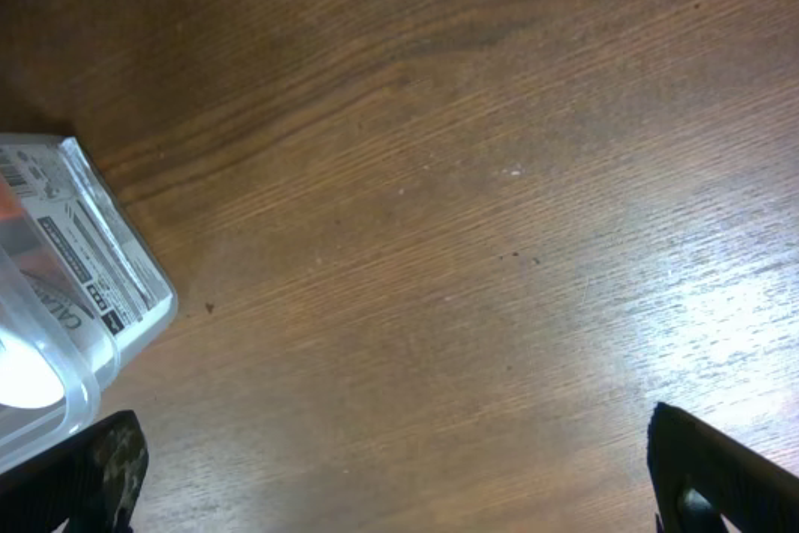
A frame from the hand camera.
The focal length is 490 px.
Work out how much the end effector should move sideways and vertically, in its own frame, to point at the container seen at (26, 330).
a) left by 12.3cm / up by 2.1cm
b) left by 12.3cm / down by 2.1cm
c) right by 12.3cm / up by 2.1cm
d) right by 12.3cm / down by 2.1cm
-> b) left by 12.3cm / down by 2.1cm
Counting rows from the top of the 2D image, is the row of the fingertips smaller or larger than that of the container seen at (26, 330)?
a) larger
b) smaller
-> a) larger
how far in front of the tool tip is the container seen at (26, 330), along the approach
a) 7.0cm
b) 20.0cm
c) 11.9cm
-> a) 7.0cm
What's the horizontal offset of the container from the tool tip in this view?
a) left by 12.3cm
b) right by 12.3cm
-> a) left by 12.3cm
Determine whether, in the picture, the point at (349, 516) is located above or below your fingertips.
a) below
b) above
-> a) below
